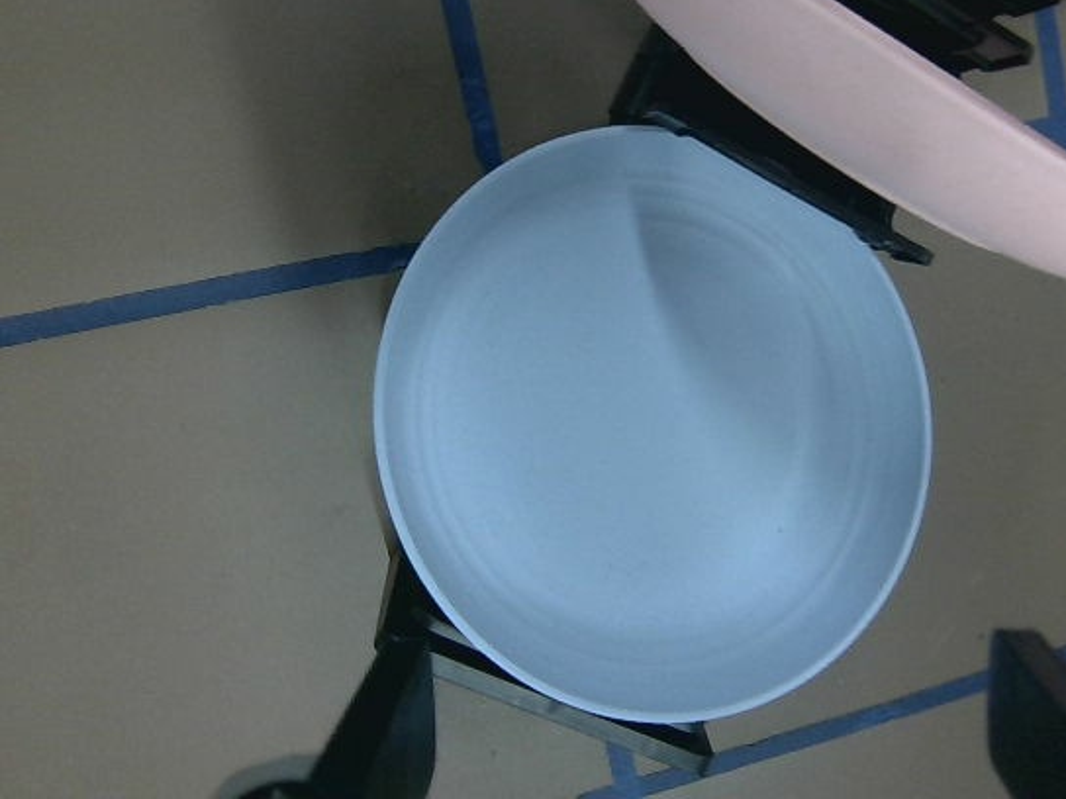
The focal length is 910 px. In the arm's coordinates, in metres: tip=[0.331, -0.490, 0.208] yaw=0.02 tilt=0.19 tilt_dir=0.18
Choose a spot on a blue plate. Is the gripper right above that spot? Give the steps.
Blue plate: at (645, 427)
Where the gripper would land: (578, 449)
Gap right in the picture ≈ 0.026 m
Gap up in the picture ≈ 0.005 m
Picture right, in the arm's axes = (cos(yaw), sin(yaw)) = (cos(0.02), sin(0.02)) = (1.000, 0.020)
Picture up, in the arm's axes = (-sin(yaw), cos(yaw)) = (-0.020, 1.000)
Move = gap right * picture right + gap up * picture up = 0.026 * (1.000, 0.020) + 0.005 * (-0.020, 1.000) = (0.026, 0.006) m
New position = tip + move = (0.331, -0.490) + (0.026, 0.006) = (0.357, -0.484) m
Distance to move = sqrt(0.026^2 + 0.006^2) = 0.027 m
Lined up (within 0.02 m)? 0.027 >= 0.02, so no
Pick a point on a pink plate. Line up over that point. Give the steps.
Pink plate: at (882, 94)
Where the gripper would land: (578, 449)
Gap right in the picture ≈ 0.045 m
Gap up in the picture ≈ 0.102 m
Picture right, in the arm's axes = (cos(yaw), sin(yaw)) = (cos(0.02), sin(0.02)) = (1.000, 0.020)
Picture up, in the arm's axes = (-sin(yaw), cos(yaw)) = (-0.020, 1.000)
Move = gap right * picture right + gap up * picture up = 0.045 * (1.000, 0.020) + 0.102 * (-0.020, 1.000) = (0.043, 0.103) m
New position = tip + move = (0.331, -0.490) + (0.043, 0.103) = (0.374, -0.387) m
Distance to move = sqrt(0.043^2 + 0.103^2) = 0.112 m
Lined up before the move (within 0.02 m)? 0.112 >= 0.02, so no
